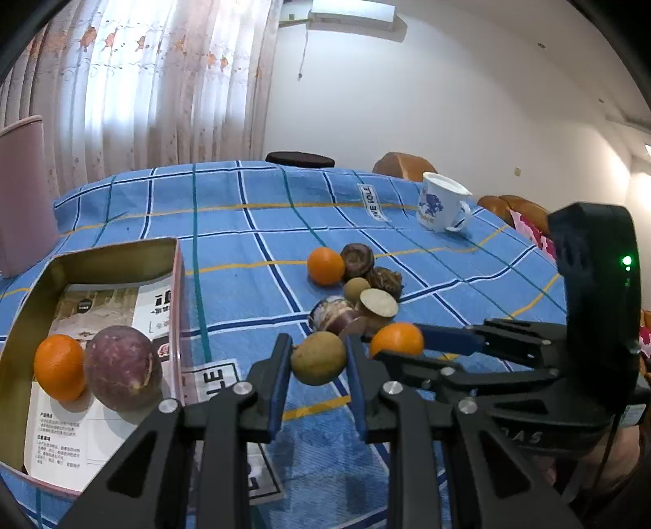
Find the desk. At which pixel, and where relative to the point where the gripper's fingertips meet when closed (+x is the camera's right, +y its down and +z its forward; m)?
(228, 228), offset (-0.120, -0.101, 0.182)

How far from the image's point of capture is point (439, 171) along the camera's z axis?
2228 millimetres

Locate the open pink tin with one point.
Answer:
[177, 285]

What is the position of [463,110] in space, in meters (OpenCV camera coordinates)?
(1.495, -1.725, 1.800)

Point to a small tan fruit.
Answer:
[357, 290]

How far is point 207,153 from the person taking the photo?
1.46 meters

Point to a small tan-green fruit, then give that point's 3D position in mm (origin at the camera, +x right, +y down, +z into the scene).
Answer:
[318,358], at (0, 35, 104)

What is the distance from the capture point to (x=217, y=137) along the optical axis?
152.8cm

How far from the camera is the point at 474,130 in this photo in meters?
1.89

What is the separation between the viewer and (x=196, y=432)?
0.204 ft

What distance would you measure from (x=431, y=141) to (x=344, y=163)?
95.7cm

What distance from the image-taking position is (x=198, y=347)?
16.0cm

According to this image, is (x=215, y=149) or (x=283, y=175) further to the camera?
(x=215, y=149)

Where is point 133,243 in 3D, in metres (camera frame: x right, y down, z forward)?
(-0.164, -0.030, 0.174)

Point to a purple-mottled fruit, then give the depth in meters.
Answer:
(122,368), 0.089 meters

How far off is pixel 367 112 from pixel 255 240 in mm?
2419

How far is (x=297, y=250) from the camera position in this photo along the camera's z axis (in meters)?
0.29

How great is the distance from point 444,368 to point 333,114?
2595mm

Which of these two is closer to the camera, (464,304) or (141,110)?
(464,304)

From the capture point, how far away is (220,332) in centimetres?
17.4

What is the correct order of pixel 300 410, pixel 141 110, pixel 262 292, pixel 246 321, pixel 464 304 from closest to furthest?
pixel 300 410
pixel 246 321
pixel 262 292
pixel 464 304
pixel 141 110
